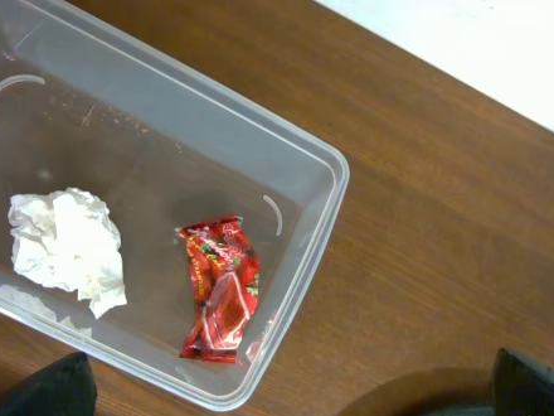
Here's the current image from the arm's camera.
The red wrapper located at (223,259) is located 0.233 meters from the end effector's fingertips.
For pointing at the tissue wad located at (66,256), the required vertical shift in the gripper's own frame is down.
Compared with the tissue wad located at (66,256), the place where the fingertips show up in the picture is lower.
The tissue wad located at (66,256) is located 0.259 meters from the end effector's fingertips.
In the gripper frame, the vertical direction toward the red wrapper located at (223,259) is down.
